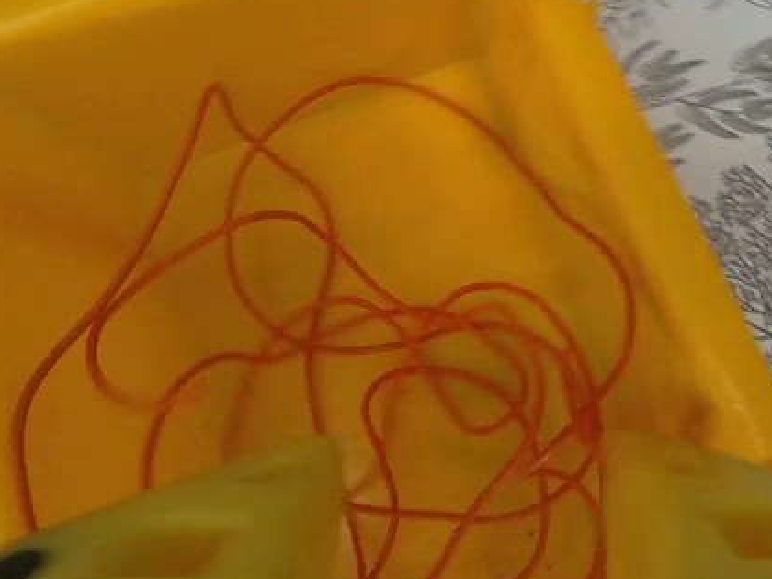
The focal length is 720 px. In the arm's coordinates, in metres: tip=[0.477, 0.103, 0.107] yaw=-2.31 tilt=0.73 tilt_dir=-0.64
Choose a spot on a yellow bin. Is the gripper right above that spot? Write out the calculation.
Yellow bin: pixel (41, 98)
Spot straight below the gripper: (500, 438)
Offset right in the image ≈ -0.085 m
Offset up in the image ≈ 0.066 m
Image right, in the arm's axes = (cos(yaw), sin(yaw)) = (cos(-2.31), sin(-2.31)) = (-0.674, -0.739)
Image up, in the arm's axes = (-sin(yaw), cos(yaw)) = (0.739, -0.674)
Move = offset right × image right + offset up × image up = -0.085 × (-0.674, -0.739) + 0.066 × (0.739, -0.674) = (0.106, 0.018) m
Target = tip + move = (0.477, 0.103) + (0.106, 0.018) = (0.583, 0.121) m
Length of the move = √(0.106² + 0.018²) = 0.108 m
Lined up (within 0.02 m)? 0.108 ≥ 0.02, so no
